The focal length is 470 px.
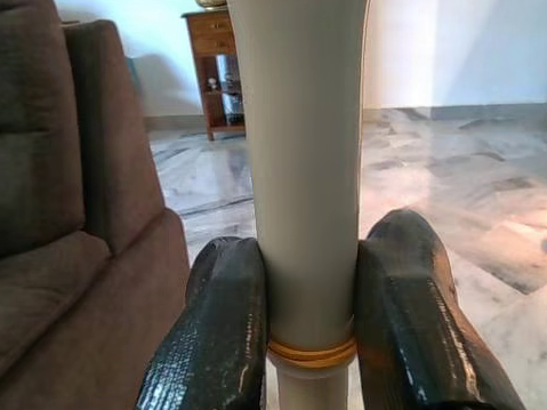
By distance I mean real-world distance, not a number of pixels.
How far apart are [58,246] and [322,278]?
2.704 ft

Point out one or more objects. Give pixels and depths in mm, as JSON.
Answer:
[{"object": "broom pole", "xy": [300, 186], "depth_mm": 82}]

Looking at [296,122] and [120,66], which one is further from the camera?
[120,66]

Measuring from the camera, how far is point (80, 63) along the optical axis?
0.830m

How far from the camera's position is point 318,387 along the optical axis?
10.1 cm

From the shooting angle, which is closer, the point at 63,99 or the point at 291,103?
the point at 291,103

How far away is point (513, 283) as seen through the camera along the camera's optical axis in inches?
54.16

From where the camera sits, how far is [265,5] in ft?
0.225

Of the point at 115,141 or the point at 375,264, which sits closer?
the point at 375,264

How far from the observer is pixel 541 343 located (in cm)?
116.5

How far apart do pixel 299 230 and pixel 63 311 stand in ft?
2.640

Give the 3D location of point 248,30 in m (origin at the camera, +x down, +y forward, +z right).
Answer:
(-0.027, 0.073, -0.004)

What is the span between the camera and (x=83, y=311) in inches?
31.59

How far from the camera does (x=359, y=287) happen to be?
0.095m

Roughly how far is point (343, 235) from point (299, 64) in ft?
0.109

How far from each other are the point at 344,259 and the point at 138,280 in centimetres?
87.9

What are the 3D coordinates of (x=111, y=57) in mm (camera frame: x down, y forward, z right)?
(-268, 860, -295)

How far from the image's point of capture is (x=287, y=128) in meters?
0.077
